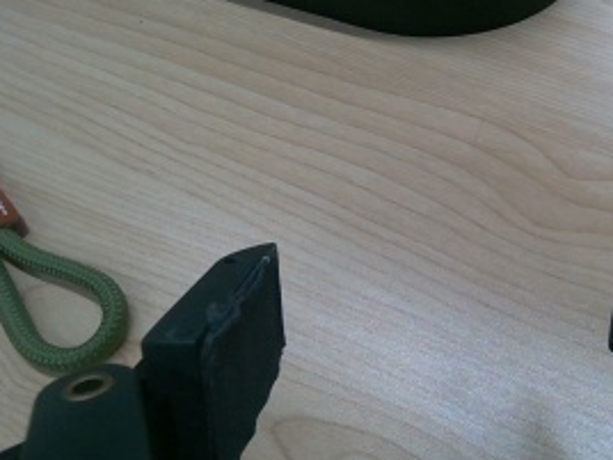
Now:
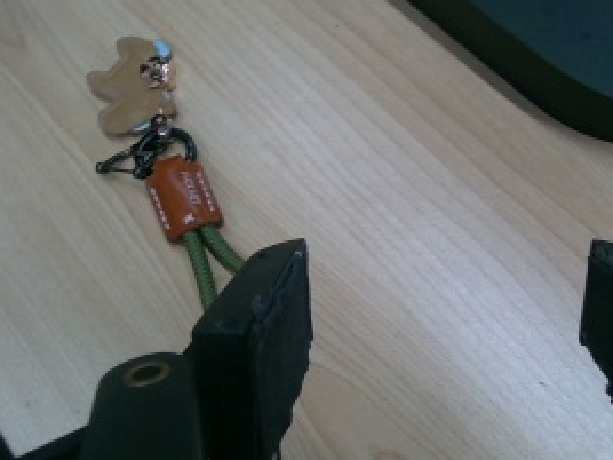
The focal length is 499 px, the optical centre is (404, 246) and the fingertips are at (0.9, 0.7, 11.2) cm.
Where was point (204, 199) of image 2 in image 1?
out of view
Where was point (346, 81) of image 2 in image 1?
[158, 62]
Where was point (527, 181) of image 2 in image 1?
[378, 91]
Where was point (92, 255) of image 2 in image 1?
out of view
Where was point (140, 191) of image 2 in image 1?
out of view
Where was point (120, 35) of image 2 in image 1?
out of view
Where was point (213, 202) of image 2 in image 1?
[8, 207]
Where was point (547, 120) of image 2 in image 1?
[381, 36]
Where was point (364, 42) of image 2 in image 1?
[173, 27]
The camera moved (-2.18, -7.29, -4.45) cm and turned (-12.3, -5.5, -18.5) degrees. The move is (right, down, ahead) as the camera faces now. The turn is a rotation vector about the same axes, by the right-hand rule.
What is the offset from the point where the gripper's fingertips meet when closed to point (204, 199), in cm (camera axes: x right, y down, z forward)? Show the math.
Match in image 1: out of view, so can't triangulate
Depth ≈ 21.6 cm
Right of the camera = (x - centre x) · depth / focal length = (204 - 404) · 21.6 / 499 = -8.7 cm
Down from the camera = (y - centre y) · depth / focal length = (199 - 246) · 21.6 / 499 = -2.0 cm
From the fingertips = (right, down, depth) - fingertips = (-8.7, -2.0, 21.6) - (0.9, 0.7, 11.2) = (-9.6, -2.7, 10.4) cm
Between the fingers? no
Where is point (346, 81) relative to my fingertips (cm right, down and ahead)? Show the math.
Match in image 1: (158, 62)
Lens distortion: small
Corrected for the turn = (158, 62) rotated by (12.3, 5.5, 18.5) degrees = (282, -131)
Parallax in y = -131 - 81 = -212 px
Pixels from centre = -131 - 246 = -377 px
Depth = (focal length · move down - pixels from centre · move ahead) / parallax = (499 · (-7.29) - (-377) · (-4.45)) / (-212) = (-3637.71 - 1677.65) / (-212) = -5315.36 / (-212) = 25.1 cm
Right of the camera = (x - centre x) · depth / focal length = (346 - 404) · 25.1 / 499 = -2.9 cm
Down from the camera = (y - centre y) · depth / focal length = (81 - 246) · 25.1 / 499 = -8.3 cm
From the fingertips = (right, down, depth) - fingertips = (-2.9, -8.3, 25.1) - (0.9, 0.7, 11.2) = (-3.8, -9.0, 13.9) cm
Between the fingers? no
